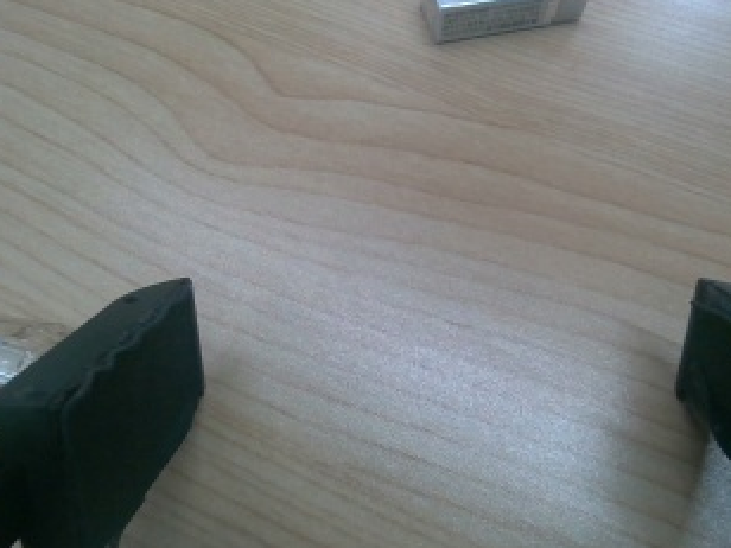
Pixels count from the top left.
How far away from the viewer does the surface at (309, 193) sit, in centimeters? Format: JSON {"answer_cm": 11.9}
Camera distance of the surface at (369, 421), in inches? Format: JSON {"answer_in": 3.8}
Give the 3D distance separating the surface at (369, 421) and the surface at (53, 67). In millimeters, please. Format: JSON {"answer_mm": 127}
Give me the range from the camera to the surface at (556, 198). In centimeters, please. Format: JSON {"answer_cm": 11.5}
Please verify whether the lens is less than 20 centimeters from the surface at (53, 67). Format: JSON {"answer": true}
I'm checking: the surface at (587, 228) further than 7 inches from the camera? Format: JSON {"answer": false}
